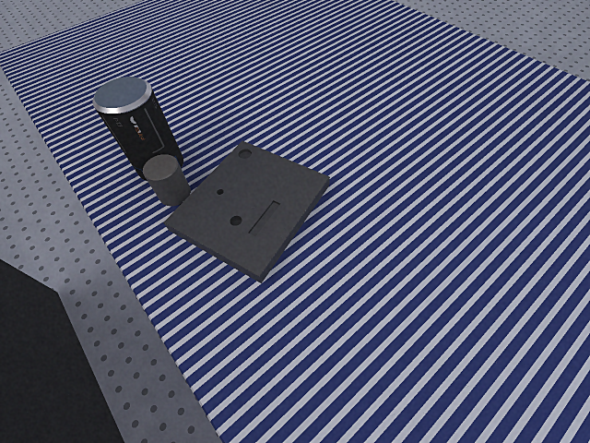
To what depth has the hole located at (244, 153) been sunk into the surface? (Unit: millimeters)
5
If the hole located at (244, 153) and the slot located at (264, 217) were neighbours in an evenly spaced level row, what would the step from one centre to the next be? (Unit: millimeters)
113
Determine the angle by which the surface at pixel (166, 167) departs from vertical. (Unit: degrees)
90
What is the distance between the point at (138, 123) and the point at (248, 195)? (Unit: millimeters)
148
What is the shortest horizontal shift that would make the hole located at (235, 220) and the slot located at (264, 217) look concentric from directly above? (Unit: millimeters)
35
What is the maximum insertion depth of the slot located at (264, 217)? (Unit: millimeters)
4
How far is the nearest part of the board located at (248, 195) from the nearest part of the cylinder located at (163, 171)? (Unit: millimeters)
12
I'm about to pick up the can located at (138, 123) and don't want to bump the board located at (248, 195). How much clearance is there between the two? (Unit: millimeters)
53
